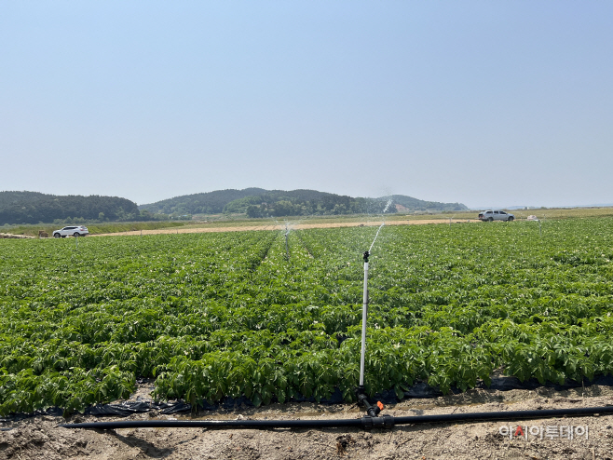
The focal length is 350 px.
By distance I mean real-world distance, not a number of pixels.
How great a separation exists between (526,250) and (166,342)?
1863cm

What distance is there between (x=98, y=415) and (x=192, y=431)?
167 cm

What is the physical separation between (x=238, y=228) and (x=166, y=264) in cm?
4915

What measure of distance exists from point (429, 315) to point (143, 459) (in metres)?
5.91

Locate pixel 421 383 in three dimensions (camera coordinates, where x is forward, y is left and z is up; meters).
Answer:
(5.53, -1.84, -2.45)

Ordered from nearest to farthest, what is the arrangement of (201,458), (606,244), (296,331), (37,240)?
(201,458) → (296,331) → (606,244) → (37,240)

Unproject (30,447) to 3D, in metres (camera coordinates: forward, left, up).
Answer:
(3.76, 3.00, -2.37)

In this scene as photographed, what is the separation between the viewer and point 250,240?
103 feet

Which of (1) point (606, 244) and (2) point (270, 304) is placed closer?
(2) point (270, 304)

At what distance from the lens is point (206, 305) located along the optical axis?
8.85m

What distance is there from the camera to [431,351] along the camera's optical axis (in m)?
5.66

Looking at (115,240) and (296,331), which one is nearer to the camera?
(296,331)

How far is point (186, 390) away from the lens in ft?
16.8

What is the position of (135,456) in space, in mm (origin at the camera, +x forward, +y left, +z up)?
(4008, 1984, -2632)

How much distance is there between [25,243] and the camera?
3847 cm

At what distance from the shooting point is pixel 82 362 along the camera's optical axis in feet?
20.3

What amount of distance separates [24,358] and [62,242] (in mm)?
38993

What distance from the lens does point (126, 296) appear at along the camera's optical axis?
36.3 ft

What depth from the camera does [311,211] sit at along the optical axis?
42531 mm

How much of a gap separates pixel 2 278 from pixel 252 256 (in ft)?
37.4

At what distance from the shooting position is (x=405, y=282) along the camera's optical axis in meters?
11.3

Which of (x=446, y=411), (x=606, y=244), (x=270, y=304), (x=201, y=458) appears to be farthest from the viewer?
(x=606, y=244)

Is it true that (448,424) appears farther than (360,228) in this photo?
No
